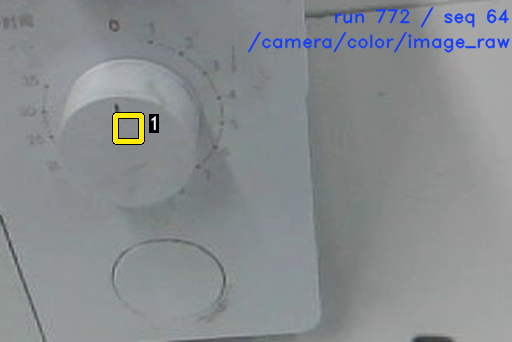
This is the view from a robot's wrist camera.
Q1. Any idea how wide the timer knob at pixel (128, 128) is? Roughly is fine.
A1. 0.03 metres.

